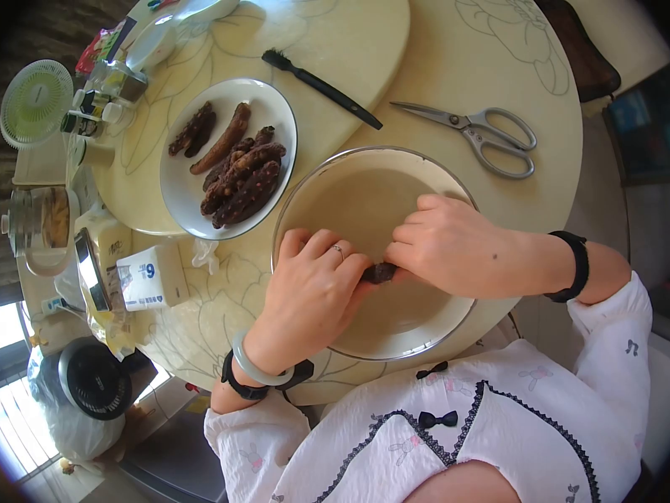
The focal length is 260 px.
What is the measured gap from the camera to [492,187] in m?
0.28

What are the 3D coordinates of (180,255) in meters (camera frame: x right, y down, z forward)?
(-0.245, 0.008, 0.355)

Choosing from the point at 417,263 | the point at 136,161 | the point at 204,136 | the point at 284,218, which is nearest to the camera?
the point at 417,263

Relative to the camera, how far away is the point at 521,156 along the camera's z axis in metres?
0.25

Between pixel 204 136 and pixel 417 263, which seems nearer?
pixel 417 263

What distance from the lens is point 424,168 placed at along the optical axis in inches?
8.63

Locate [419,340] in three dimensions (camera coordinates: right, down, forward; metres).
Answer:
(0.086, 0.090, 0.241)

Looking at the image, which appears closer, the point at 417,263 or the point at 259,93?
the point at 417,263

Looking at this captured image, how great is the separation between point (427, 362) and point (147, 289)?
41.9 cm

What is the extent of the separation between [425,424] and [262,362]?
0.563 feet

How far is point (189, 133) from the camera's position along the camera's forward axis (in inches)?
9.89

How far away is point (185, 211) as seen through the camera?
0.26m

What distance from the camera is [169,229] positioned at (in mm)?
316

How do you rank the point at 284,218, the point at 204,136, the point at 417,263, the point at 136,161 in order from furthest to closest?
1. the point at 136,161
2. the point at 204,136
3. the point at 284,218
4. the point at 417,263

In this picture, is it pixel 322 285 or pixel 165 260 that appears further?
pixel 165 260

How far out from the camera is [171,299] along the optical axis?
1.037 ft

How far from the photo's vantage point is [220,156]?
0.26 meters

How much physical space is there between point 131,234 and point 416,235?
47.3 cm

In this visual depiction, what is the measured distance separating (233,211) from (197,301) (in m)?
0.20

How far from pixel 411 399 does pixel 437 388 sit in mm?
31

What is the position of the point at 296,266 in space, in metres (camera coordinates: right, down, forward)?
(-0.033, 0.014, 0.223)

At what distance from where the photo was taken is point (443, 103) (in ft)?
0.88

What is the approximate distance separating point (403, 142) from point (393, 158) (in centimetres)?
9.2
